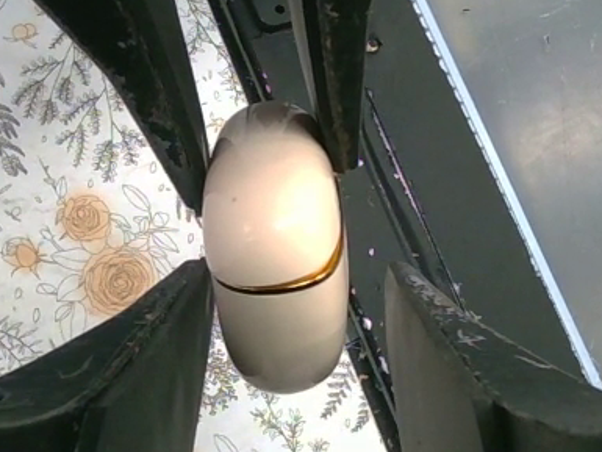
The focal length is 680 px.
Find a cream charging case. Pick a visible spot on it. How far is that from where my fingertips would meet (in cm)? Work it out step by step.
Where the fingertips would meet: at (296, 278), depth ≈ 14.9 cm
Cream charging case: at (274, 235), depth ≈ 10.4 cm
Forward = object depth − fingertip depth = 10.4 − 14.9 = -4.5 cm
Right of the fingertips ≈ -0.3 cm
Down from the fingertips ≈ -1.2 cm
Total distance = √(forward² + right² + down²) = √((-4.5)² + (-0.3)² + (-1.2)²) = 4.7 cm
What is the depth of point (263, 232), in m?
0.104
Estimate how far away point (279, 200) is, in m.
0.105
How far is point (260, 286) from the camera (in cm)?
10.5
